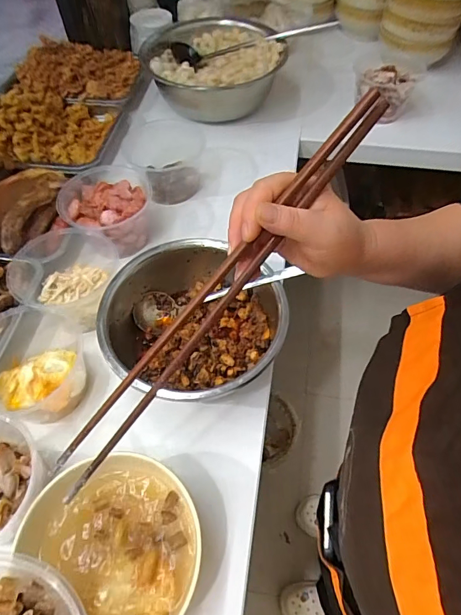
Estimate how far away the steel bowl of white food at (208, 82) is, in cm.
109.2
